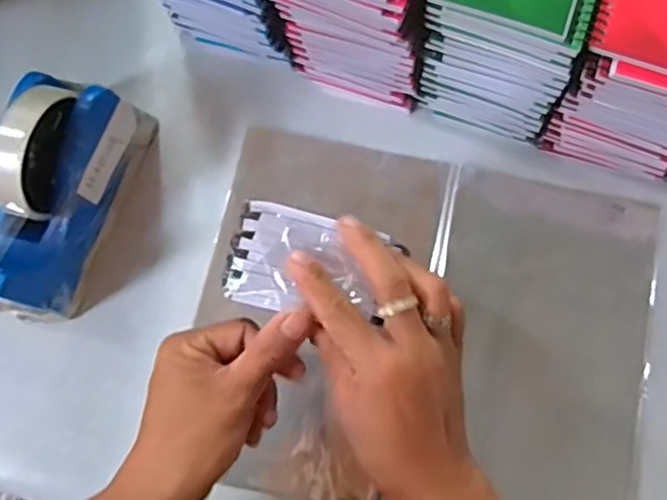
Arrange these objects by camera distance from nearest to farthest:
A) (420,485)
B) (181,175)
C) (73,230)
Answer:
(420,485) < (73,230) < (181,175)

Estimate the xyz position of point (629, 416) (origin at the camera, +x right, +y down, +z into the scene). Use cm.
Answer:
(20.9, 11.7, 45.5)

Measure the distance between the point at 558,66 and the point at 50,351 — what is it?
1.308 ft

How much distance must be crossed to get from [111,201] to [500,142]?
0.971 ft

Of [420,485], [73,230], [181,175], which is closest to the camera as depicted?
[420,485]

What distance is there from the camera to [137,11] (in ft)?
1.790

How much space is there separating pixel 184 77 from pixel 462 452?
35.5cm

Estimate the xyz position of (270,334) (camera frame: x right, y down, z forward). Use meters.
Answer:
(-0.031, 0.043, 0.354)

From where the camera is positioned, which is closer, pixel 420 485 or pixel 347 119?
pixel 420 485

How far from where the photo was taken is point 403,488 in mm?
341

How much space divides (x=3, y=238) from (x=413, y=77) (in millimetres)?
287

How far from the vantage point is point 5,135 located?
417mm

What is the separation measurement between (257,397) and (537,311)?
234 millimetres

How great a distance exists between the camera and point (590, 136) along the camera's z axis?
44.8 cm

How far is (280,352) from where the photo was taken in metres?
0.352

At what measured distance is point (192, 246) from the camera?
1.664 feet

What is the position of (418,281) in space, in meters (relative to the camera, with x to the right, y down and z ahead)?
(0.045, 0.015, 0.335)

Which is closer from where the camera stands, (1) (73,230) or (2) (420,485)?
(2) (420,485)

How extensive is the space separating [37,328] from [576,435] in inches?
15.41

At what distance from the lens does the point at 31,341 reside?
0.501 m

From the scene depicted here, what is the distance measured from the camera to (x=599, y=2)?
347mm

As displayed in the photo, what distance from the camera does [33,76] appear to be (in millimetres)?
454

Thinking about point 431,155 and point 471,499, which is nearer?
point 471,499
